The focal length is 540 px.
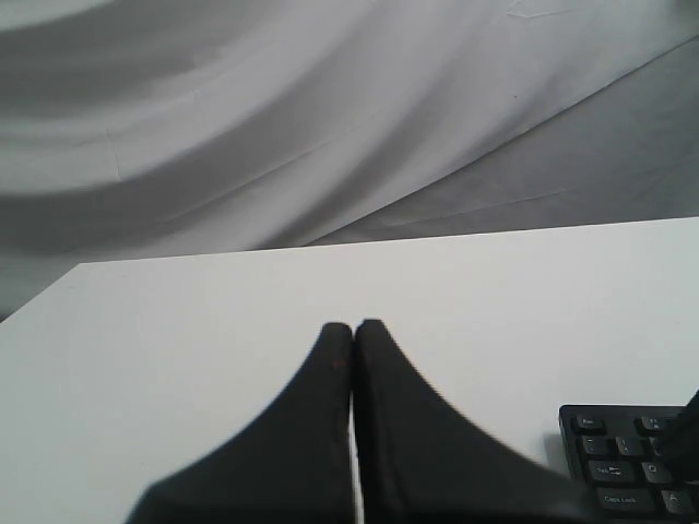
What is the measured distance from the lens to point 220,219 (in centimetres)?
119.5

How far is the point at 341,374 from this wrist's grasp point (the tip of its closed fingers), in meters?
0.029

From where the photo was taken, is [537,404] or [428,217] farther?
[428,217]

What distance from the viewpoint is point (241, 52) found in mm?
1045

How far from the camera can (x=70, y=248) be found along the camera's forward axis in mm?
1207

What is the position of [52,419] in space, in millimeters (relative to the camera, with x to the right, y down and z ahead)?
(-240, 148, 442)

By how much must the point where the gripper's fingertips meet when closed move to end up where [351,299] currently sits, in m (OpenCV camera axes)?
(0.002, 0.030, 0.419)

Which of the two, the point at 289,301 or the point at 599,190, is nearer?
the point at 289,301

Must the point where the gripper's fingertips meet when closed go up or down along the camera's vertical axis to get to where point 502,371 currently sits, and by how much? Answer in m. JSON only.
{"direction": "down", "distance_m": 0.070}

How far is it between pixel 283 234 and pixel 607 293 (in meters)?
0.818

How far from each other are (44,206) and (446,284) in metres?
0.979

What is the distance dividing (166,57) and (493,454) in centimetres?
110.8

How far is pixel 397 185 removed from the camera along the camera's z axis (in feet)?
3.809

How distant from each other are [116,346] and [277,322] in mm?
160

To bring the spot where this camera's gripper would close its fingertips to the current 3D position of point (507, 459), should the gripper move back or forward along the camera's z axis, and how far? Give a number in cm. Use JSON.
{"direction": "back", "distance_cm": 5.3}

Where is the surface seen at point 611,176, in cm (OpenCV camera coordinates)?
(54.0, -12.6, 111.0)

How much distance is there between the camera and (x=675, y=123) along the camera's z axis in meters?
1.056

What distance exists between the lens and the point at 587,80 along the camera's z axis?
1.035 meters

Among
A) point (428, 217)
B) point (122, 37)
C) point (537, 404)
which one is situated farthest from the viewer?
point (428, 217)

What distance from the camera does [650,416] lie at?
0.319 metres

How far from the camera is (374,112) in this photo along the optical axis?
1.085 meters

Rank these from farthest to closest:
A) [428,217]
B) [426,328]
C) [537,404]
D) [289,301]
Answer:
[428,217]
[289,301]
[426,328]
[537,404]

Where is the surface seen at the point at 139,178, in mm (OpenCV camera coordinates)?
(-436, -124, 1131)

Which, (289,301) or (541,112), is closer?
(289,301)

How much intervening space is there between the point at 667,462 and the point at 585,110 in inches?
35.66

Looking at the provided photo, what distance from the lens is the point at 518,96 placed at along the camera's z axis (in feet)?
3.475

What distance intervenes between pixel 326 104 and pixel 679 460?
2.992ft
